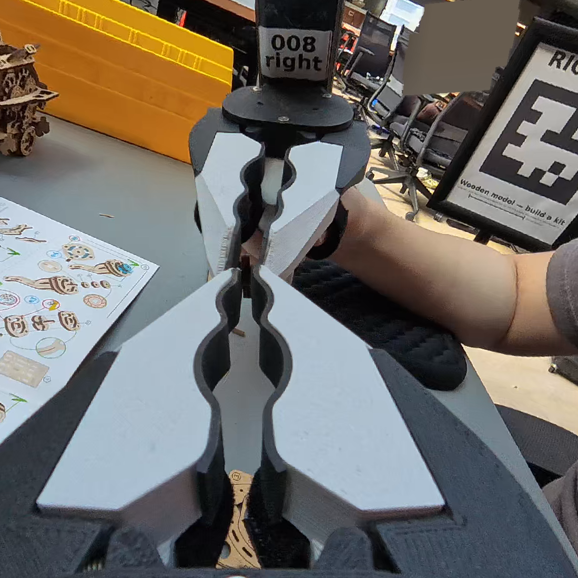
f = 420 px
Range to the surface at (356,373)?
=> 90 millimeters
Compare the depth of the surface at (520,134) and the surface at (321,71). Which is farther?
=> The surface at (520,134)
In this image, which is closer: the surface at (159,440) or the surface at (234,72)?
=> The surface at (159,440)
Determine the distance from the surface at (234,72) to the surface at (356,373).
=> 2316 millimeters
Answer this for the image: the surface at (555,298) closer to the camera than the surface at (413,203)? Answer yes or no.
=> Yes
